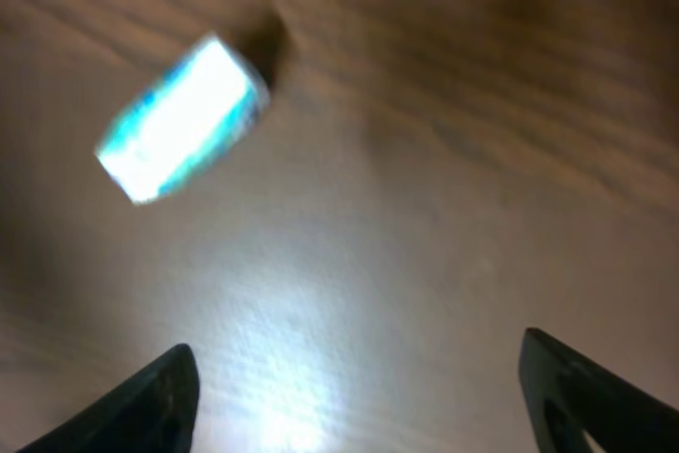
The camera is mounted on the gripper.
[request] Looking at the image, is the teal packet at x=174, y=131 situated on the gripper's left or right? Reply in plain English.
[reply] With respect to the fingers, the teal packet at x=174, y=131 is located on the left.
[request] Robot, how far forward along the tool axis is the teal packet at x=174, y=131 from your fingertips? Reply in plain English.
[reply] Projected onto the approach axis, the distance from the fingertips to the teal packet at x=174, y=131 comes to 98 mm.
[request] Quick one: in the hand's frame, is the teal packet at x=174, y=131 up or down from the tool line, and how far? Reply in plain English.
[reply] In the end effector frame, the vertical misalignment between the approach axis and the teal packet at x=174, y=131 is 36 mm up.
